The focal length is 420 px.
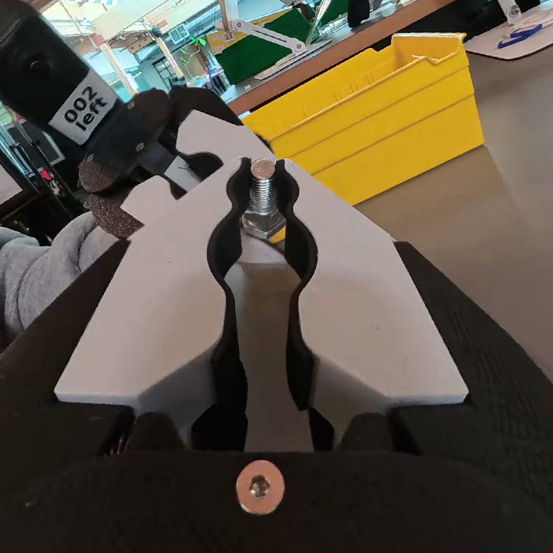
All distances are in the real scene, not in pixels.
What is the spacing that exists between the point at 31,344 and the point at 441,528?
6.7 cm

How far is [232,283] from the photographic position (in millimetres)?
413

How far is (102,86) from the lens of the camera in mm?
222

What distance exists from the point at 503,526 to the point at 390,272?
0.046 metres

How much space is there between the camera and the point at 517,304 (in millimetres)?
231

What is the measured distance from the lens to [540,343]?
0.209 meters

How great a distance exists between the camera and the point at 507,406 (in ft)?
0.224

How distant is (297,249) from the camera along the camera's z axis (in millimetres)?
104

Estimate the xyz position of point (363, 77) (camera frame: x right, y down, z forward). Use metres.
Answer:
(0.115, -0.266, 0.510)

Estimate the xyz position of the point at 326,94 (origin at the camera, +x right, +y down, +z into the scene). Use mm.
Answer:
(66, -248, 522)

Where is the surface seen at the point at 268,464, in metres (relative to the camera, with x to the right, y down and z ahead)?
(-0.001, 0.022, 0.058)

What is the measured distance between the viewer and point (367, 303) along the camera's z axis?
0.083 m

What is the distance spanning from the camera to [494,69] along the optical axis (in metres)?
0.512

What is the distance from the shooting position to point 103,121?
9.34 inches
